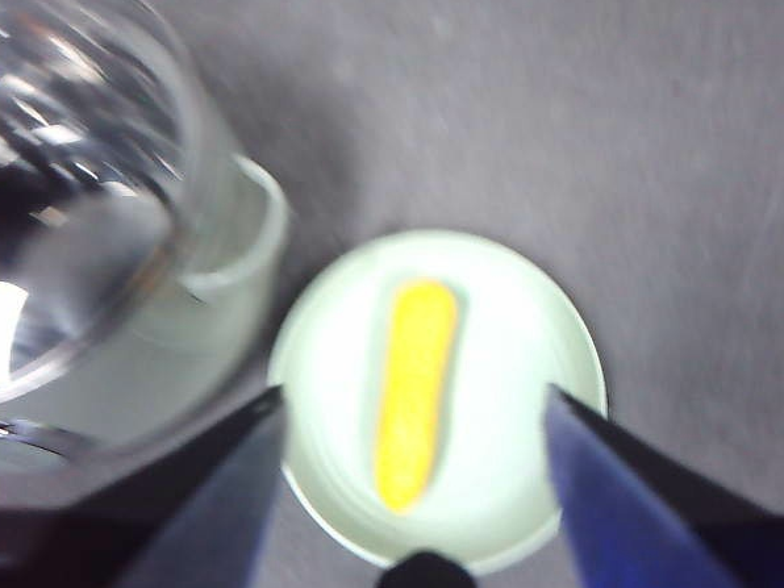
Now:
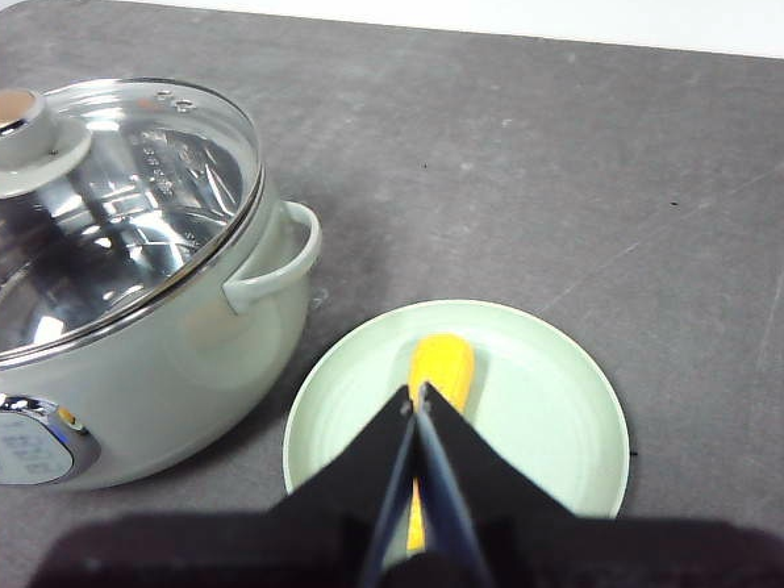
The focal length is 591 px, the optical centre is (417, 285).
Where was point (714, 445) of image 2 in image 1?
[685, 385]
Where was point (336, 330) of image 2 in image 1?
[308, 260]
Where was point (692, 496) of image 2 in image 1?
[659, 437]
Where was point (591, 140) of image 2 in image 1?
out of view
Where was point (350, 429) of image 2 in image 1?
[333, 378]
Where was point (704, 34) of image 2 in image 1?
out of view
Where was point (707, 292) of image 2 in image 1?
[698, 209]
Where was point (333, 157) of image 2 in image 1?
[279, 10]
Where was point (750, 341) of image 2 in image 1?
[734, 268]
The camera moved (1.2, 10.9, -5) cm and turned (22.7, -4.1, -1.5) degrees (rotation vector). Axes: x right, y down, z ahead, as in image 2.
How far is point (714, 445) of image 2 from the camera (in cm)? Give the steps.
Match in image 1: (685, 385)
Lens distortion: small
Without the rotation = (685, 385) rotated by (-22.7, 4.1, 1.5) degrees = (784, 679)
Shift in y = 679 - 445 = 234 px
Pixels from centre = 679 - 285 = 394 px
Depth = (focal length * move down - pixels from centre * move ahead) / shift = (591 * 10.9 - 394 * (-5)) / 234 = (6441.9 - (-1970)) / 234 = 8411.9 / 234 = 35.9 cm
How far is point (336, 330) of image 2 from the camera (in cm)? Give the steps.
Match in image 1: (308, 260)
Lens distortion: small
Without the rotation = (308, 260) rotated by (-22.7, 4.1, 1.5) degrees = (344, 500)
Shift in y = 500 - 330 = 170 px
Pixels from centre = 500 - 285 = 215 px
Depth = (focal length * move down - pixels from centre * move ahead) / shift = (591 * 10.9 - 215 * (-5)) / 170 = (6441.9 - (-1075)) / 170 = 7516.9 / 170 = 44.2 cm
